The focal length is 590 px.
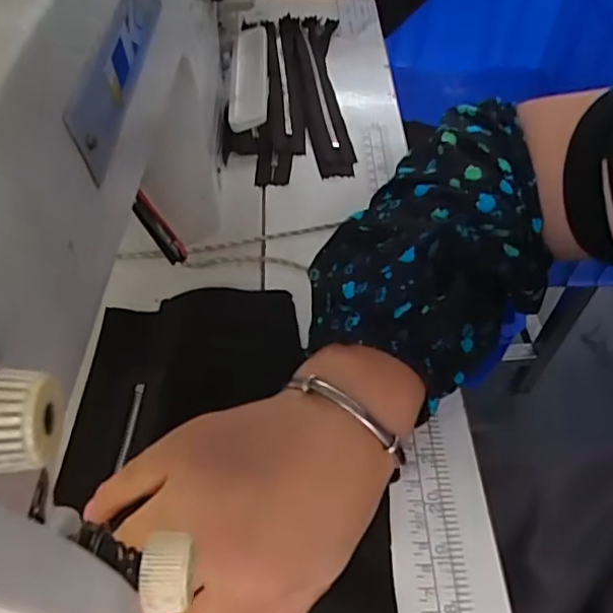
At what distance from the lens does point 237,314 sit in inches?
14.01

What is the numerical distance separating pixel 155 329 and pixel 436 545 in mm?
193

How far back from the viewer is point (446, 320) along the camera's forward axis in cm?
27.4

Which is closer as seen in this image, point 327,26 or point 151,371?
point 151,371

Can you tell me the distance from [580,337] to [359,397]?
1111 mm

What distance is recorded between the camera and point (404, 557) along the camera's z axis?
27.7 centimetres

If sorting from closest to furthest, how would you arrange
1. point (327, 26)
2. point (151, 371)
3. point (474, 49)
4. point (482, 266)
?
point (482, 266) < point (151, 371) < point (327, 26) < point (474, 49)

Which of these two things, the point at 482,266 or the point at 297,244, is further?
the point at 297,244

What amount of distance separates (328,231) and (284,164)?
0.073 meters

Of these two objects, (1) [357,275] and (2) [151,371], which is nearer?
(1) [357,275]

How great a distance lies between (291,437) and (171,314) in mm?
152

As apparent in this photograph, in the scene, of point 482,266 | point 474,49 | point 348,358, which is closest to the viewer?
point 348,358

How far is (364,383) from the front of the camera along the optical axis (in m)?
0.253

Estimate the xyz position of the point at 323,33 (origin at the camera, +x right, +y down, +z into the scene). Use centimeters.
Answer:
(1.5, -25.1, 54.3)

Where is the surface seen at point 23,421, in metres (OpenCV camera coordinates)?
(-0.039, 0.016, 0.080)

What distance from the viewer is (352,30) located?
0.547 m

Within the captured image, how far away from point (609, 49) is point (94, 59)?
0.915 m

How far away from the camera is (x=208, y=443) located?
0.233 meters

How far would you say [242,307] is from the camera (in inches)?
14.15

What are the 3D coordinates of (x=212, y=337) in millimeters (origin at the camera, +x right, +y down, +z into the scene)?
(-54, 18, 339)

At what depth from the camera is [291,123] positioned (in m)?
0.463

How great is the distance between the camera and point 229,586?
215 mm

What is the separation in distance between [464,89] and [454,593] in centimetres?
94.4
